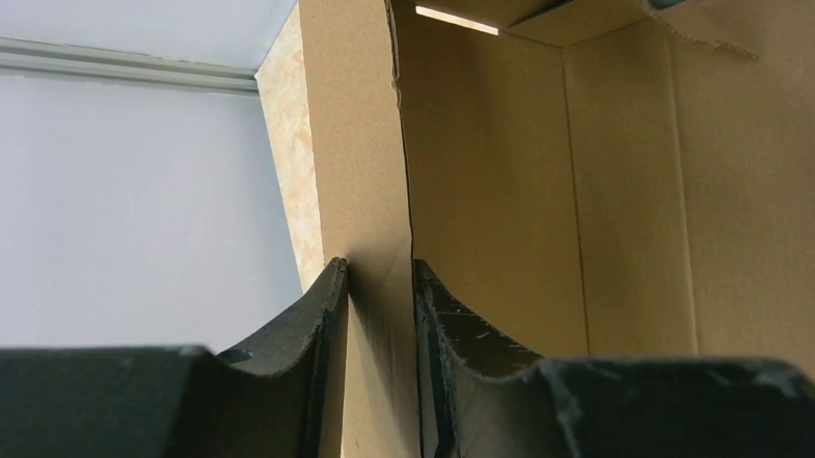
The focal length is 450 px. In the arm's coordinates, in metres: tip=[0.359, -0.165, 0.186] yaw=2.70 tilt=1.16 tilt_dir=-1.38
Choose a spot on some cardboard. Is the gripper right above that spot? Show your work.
Cardboard: at (599, 140)
Going straight down, the gripper lands at: (627, 240)
Offset right in the picture ≈ -0.016 m
Offset up in the picture ≈ 0.057 m
Picture right, in the arm's axes = (cos(yaw), sin(yaw)) = (cos(2.70), sin(2.70)) = (-0.904, 0.427)
Picture up, in the arm's axes = (-sin(yaw), cos(yaw)) = (-0.427, -0.904)
Move = offset right * picture right + offset up * picture up = -0.016 * (-0.904, 0.427) + 0.057 * (-0.427, -0.904) = (-0.010, -0.058) m
Target = tip + move = (0.359, -0.165) + (-0.010, -0.058) = (0.349, -0.223) m
Length of the move = sqrt((-0.010)^2 + (-0.058)^2) = 0.059 m
Lined up (within 0.02 m)? 0.059 >= 0.02, so no
